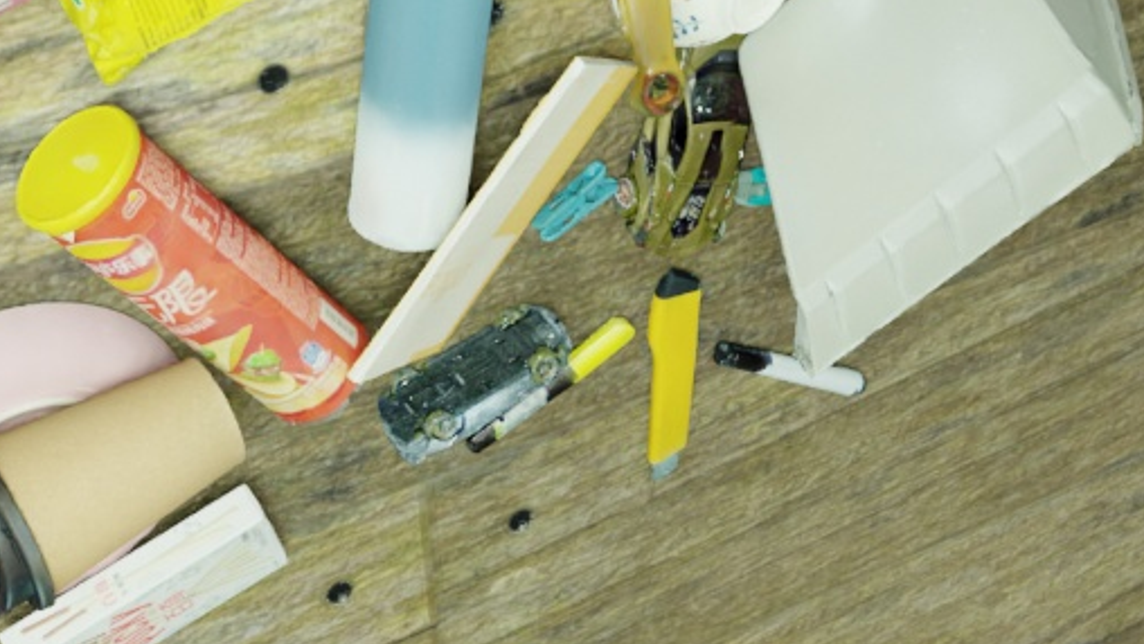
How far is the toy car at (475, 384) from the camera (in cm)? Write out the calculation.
Edge pixels: (385, 434), (569, 333)
Real size across the line of sight ≈ 12.2 cm
Size in pixels = sqrt((569 - 385)^2 + (434 - 333)^2) = 210 px
Focal length ≈ 2070 px
Depth = focal length * real size / size in pixels = 2070 * 12.2 / 210 = 120.3 cm
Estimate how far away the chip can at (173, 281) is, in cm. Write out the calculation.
Edge pixels: (44, 136), (344, 405)
Real size across the line of sight ≈ 20.7 cm
Size in pixels = sqrt((344 - 44)^2 + (405 - 136)^2) = 403 px
Depth = focal length * real size / size in pixels = 2070 * 20.7 / 403 = 106.3 cm
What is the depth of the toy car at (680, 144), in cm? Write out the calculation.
Edge pixels: (724, 43), (667, 257)
Real size across the line of sight ≈ 12.8 cm
Size in pixels = sqrt((724 - 667)^2 + (257 - 43)^2) = 221 px
Depth = focal length * real size / size in pixels = 2070 * 12.8 / 221 = 119.9 cm
